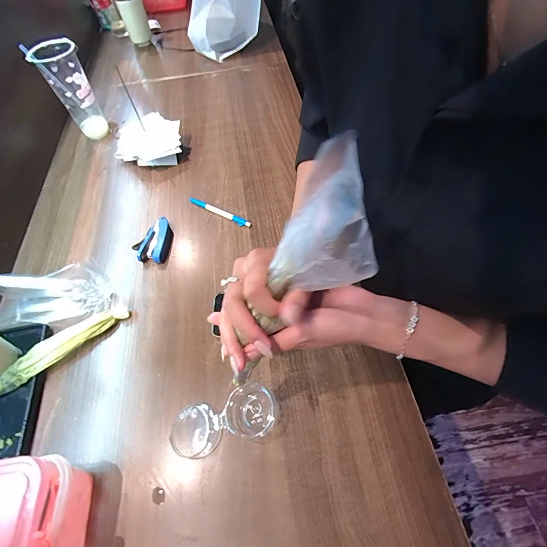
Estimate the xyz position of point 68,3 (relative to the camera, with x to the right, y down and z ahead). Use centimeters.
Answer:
(-60.5, -79.4, 93.7)

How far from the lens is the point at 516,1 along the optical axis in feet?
0.466

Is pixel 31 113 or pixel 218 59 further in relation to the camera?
pixel 218 59

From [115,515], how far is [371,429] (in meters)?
0.307

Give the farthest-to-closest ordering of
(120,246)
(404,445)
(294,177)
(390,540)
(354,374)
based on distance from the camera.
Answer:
1. (294,177)
2. (120,246)
3. (354,374)
4. (404,445)
5. (390,540)

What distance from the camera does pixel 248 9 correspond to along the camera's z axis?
0.898 meters

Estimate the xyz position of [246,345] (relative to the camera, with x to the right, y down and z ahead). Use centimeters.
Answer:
(-2.5, 6.4, 28.4)

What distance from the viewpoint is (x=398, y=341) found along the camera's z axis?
0.282 m

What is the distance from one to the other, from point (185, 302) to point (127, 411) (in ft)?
0.546

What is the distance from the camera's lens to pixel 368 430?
385 mm

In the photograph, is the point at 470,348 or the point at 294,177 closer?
the point at 470,348

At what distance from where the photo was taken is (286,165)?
668 mm

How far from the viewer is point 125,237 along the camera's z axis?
58.0 centimetres

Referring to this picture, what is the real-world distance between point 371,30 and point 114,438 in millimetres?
491

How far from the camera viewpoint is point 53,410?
1.369 feet

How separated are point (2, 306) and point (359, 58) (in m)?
0.584

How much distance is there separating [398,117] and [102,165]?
2.209 ft

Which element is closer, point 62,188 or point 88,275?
point 88,275

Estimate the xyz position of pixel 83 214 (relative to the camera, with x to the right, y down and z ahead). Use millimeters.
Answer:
(-374, -116, 627)

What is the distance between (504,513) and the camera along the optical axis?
987 mm

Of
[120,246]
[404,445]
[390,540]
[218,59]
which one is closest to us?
[390,540]

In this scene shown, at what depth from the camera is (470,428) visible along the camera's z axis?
1.123m

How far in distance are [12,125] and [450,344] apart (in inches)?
30.53
